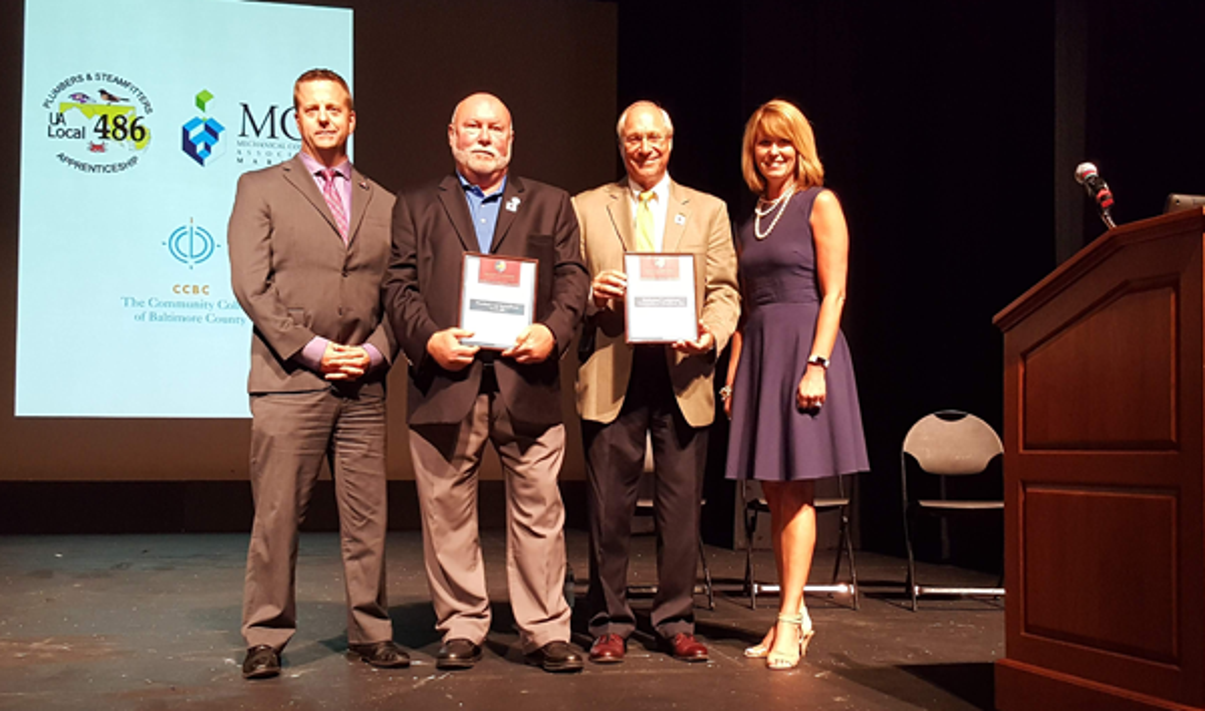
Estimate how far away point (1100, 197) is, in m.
2.426
